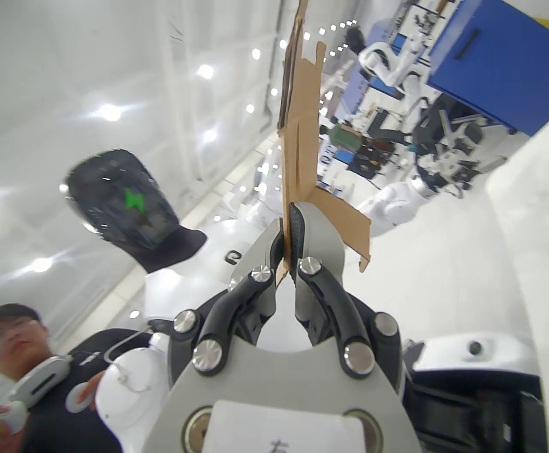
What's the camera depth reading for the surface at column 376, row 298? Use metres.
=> Around 2.019 m
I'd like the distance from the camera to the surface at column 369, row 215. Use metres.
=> Around 0.585 m
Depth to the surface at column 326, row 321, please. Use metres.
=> Around 0.073 m
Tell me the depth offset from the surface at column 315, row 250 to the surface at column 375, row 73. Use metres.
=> Around 1.849 m
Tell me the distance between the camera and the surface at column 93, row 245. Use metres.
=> Around 3.782 m
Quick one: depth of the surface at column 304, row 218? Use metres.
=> Around 0.105 m
